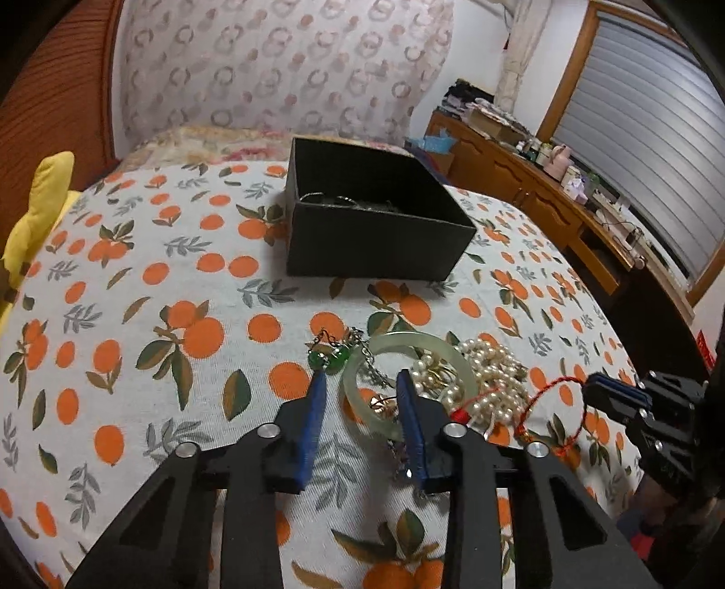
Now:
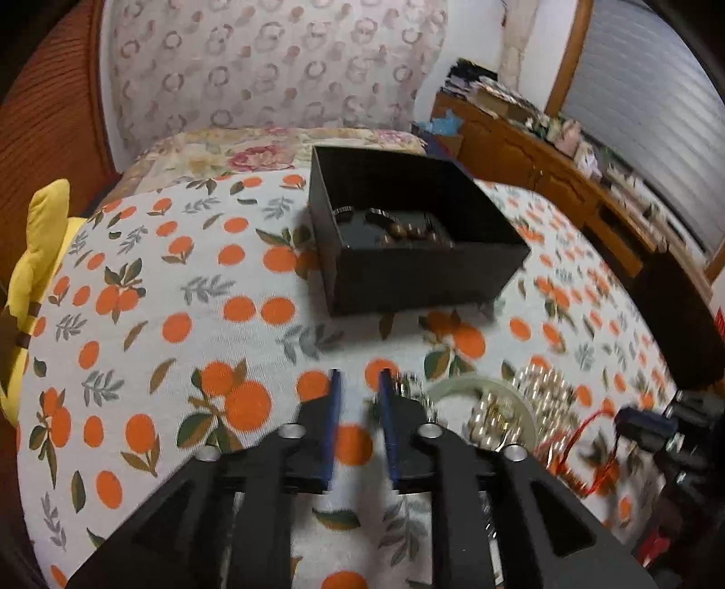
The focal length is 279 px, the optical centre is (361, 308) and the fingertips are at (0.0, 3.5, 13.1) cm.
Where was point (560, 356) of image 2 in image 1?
[511, 337]
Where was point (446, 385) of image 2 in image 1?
[385, 340]
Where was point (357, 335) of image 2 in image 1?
[309, 292]
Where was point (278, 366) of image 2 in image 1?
[236, 308]
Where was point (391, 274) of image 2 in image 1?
[340, 235]
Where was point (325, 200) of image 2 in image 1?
[293, 176]
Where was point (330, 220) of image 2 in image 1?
[293, 189]
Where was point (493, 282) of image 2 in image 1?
[443, 261]
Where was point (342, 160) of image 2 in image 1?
[318, 151]
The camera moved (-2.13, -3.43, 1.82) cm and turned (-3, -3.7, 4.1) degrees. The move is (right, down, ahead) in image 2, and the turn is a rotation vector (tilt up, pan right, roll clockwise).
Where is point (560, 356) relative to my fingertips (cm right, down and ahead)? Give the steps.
Same point in image 1: (511, 337)
Lens distortion: too large to triangulate
Depth ≈ 18.2 cm
Right of the camera ≈ 16.1 cm
Down from the camera ≈ 3.9 cm
From the fingertips = (right, down, depth) - fingertips = (16.1, 3.9, 18.2) - (0.0, 3.5, 13.1) = (16.1, 0.4, 5.1) cm
Between the fingers? no
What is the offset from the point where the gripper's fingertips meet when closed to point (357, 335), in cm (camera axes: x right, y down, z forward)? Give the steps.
Same point in image 1: (309, 292)
Lens distortion: small
With the camera's turn undone = (309, 292) rotated by (3, 3.7, -4.1) degrees = (326, 281)
Shift in y = 281 - 335 = -54 px
Pixels from centre = 281 - 308 = -27 px
Depth = (focal length · move down - pixels from centre · move ahead) / shift = (279 · (-3.43) - (-27) · 1.82) / (-54) = (-956.97 - (-49.14)) / (-54) = -907.83 / (-54) = 16.8 cm
Right of the camera = (x - centre x) · depth / focal length = (357 - 361) · 16.8 / 279 = -0.2 cm
Down from the camera = (y - centre y) · depth / focal length = (335 - 308) · 16.8 / 279 = 1.6 cm
From the fingertips = (right, down, depth) - fingertips = (-0.2, 1.6, 16.8) - (0.0, 3.5, 13.1) = (-0.2, -1.9, 3.7) cm
Between the fingers? no
